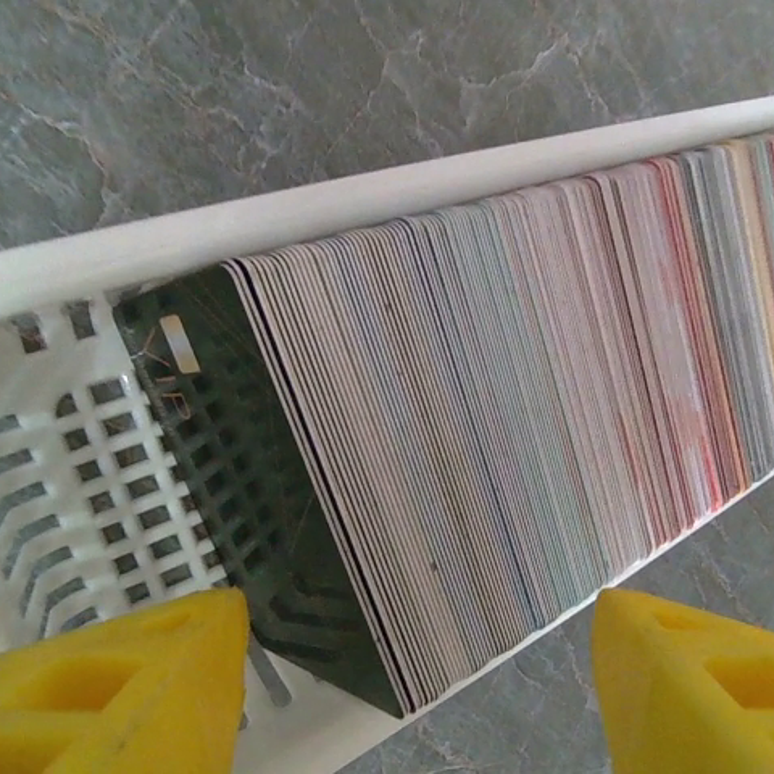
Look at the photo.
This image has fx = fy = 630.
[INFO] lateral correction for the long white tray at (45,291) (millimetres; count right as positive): -56
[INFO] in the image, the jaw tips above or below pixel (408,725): above
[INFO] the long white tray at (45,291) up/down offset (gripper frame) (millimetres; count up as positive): +44
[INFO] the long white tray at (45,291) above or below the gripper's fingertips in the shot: above
